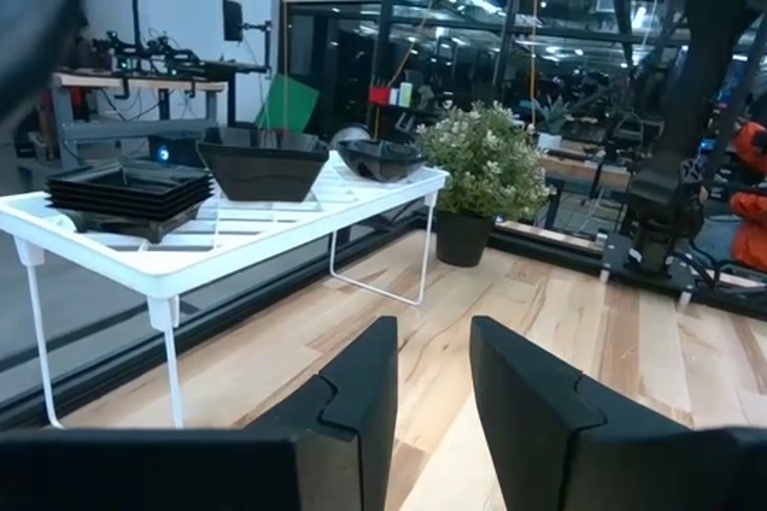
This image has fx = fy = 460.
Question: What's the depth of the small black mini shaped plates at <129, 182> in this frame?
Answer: 24.4 centimeters

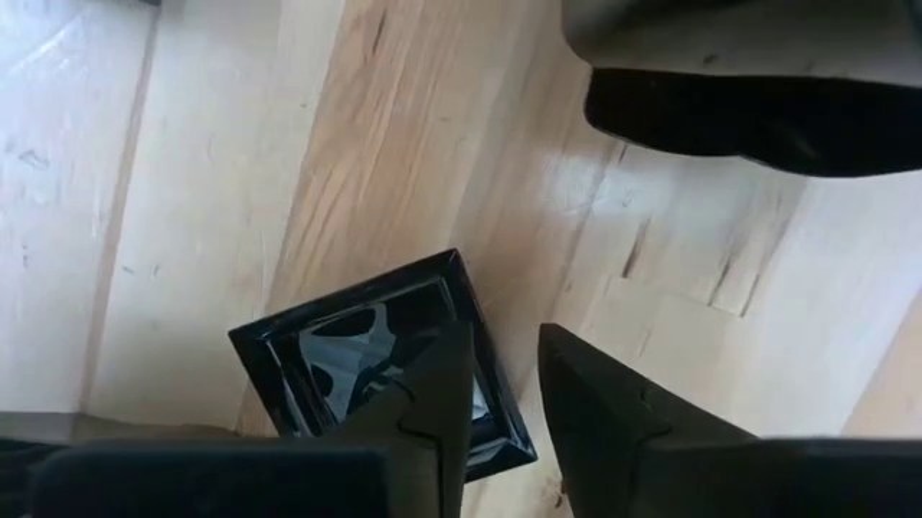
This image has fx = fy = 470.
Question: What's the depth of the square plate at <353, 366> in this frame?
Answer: 12.7 centimeters

